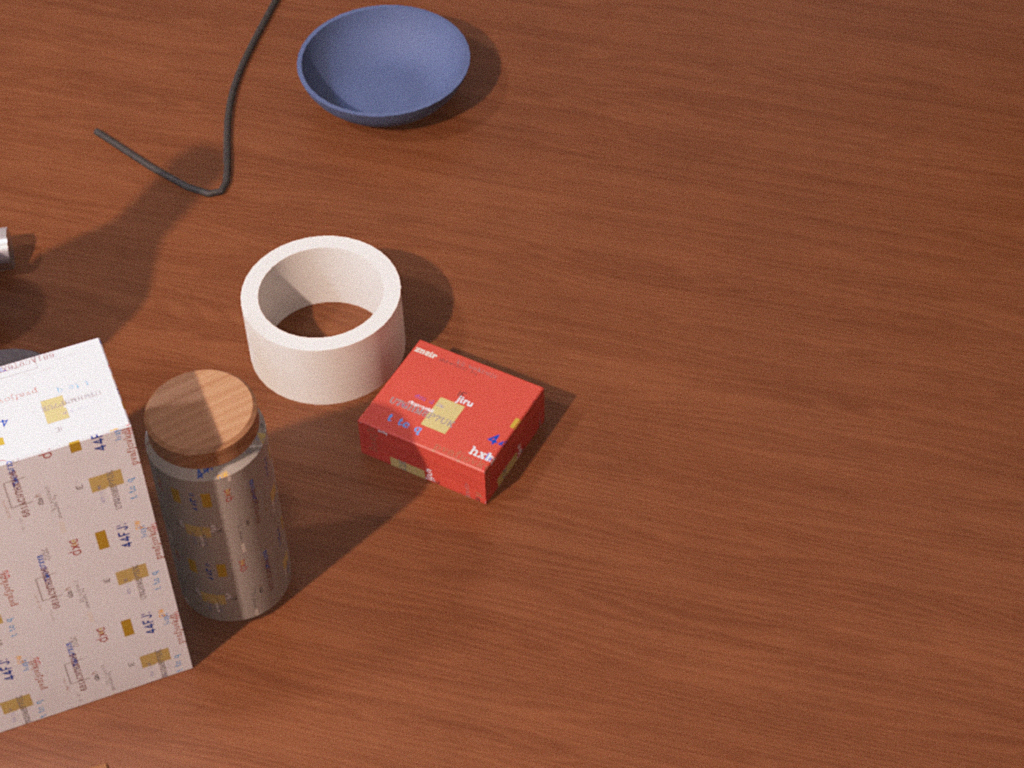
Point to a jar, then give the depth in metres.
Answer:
(218, 494), 1.042 metres

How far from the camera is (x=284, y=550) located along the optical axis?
1.12 m

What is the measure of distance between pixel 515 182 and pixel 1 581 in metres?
0.49

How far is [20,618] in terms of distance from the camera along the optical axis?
102.7 centimetres

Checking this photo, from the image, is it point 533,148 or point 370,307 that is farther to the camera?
point 533,148

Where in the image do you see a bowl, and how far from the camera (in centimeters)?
(383, 64), 143.8 centimeters

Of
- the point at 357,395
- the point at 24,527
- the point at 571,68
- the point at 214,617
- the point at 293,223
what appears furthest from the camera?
the point at 571,68

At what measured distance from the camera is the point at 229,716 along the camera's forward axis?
3.576 feet

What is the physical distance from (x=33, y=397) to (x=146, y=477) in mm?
235

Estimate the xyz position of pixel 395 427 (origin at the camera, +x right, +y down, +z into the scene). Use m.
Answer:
(-0.067, 0.025, 1.181)

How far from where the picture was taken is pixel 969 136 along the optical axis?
1.38 metres

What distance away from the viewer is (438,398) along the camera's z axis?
1.20 m

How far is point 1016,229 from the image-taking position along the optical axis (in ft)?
4.33

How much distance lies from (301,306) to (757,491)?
1.028 ft

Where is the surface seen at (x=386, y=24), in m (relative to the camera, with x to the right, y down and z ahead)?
(-0.088, -0.253, 1.441)

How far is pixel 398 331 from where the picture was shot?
1236 mm

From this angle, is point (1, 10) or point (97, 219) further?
point (1, 10)

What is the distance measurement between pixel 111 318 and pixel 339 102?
23.7cm

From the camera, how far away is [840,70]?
4.682ft
